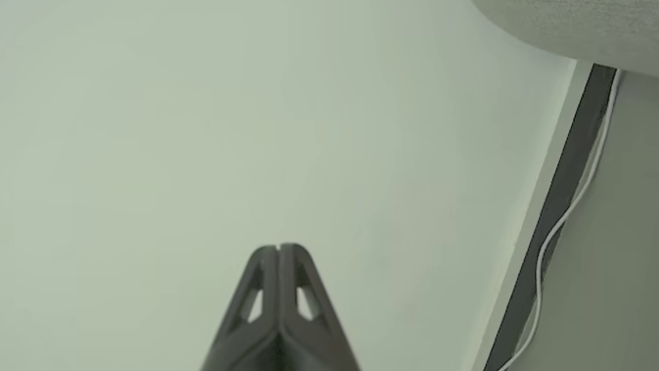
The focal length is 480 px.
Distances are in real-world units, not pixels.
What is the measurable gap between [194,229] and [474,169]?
0.409 metres

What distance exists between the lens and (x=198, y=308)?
0.732 metres

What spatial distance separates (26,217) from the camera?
609 mm

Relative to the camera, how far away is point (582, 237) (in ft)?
2.344

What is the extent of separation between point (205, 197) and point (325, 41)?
10.10 inches

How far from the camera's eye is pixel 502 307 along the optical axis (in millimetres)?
836

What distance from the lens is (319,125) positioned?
2.111ft

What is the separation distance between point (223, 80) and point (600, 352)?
606 mm

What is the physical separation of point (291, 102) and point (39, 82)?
0.307 m

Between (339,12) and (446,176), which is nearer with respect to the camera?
(339,12)

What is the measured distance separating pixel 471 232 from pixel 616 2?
1.738 ft

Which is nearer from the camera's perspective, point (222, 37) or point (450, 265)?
point (222, 37)

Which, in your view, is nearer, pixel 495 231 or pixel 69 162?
pixel 69 162

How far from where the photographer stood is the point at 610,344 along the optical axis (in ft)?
2.146

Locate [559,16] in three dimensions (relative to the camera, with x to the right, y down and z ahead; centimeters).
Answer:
(14.5, -10.7, 33.5)

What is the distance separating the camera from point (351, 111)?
64.4cm

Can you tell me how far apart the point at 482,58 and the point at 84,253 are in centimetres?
59.6

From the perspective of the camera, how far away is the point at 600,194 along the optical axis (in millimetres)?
676

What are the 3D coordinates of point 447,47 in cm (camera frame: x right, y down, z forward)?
(14.2, -16.8, 63.0)

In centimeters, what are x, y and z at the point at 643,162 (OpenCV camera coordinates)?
(36.0, -2.4, 60.7)

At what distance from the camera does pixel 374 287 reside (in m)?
0.780
